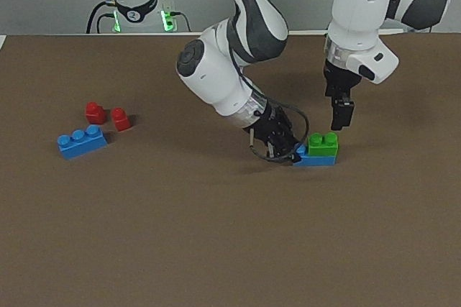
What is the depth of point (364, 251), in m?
0.89
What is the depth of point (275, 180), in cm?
97.9
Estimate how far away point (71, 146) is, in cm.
97.5
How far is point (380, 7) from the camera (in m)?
0.68
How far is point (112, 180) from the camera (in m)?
0.97
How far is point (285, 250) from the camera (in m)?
0.89
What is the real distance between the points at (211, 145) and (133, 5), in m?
0.52
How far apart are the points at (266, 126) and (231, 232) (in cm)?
23.5
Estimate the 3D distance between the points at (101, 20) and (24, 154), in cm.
58.4
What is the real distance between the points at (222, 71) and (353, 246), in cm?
44.3
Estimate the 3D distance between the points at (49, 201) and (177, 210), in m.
0.27
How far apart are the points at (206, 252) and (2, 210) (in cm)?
44.1
